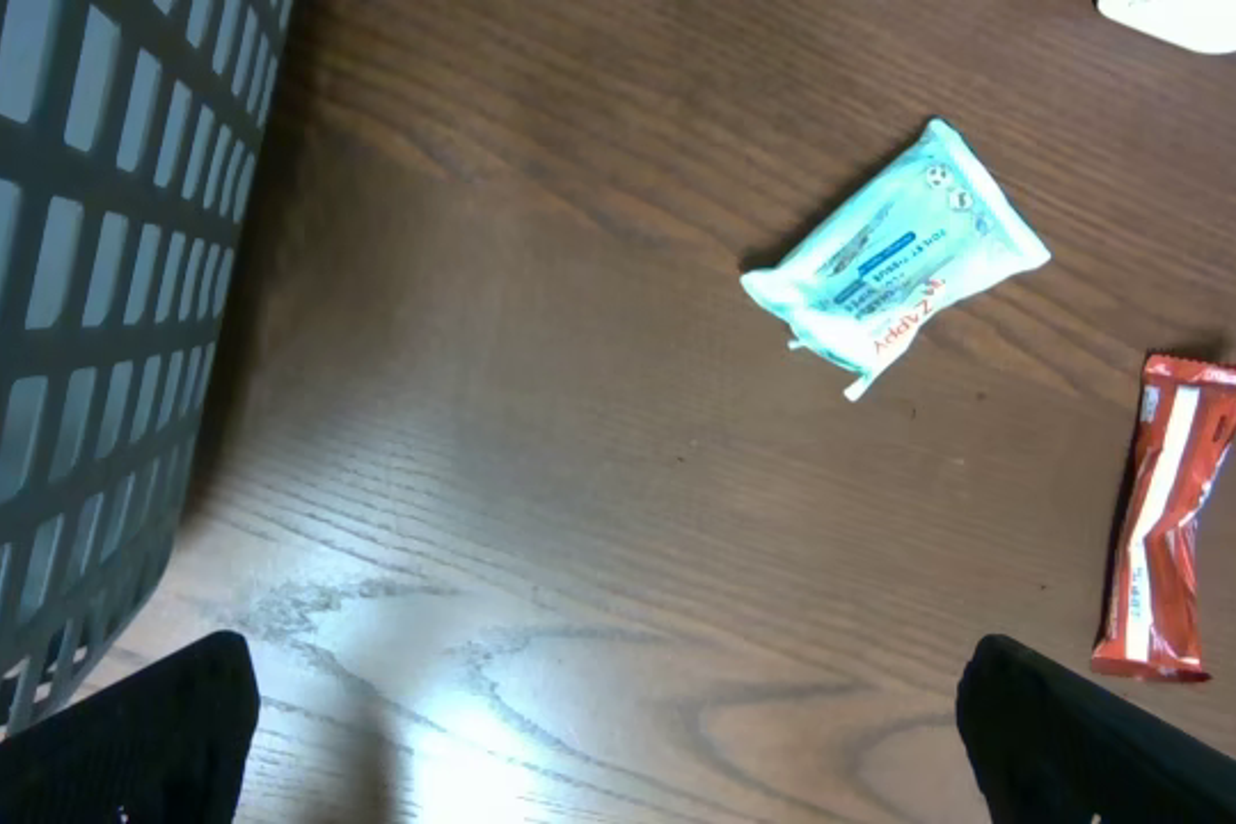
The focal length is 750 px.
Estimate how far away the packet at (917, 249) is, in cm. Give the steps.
Real size ≈ 12.6 cm
Edges: (799, 347), (997, 184)
Size in the image = √((997 - 799)² + (347 - 184)²) = 256 px
Distance = focal length · real size / size in the image = 750 · 12.6 / 256 = 36.9 cm
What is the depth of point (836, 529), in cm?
38.2
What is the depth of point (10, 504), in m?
0.158
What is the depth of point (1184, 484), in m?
0.408
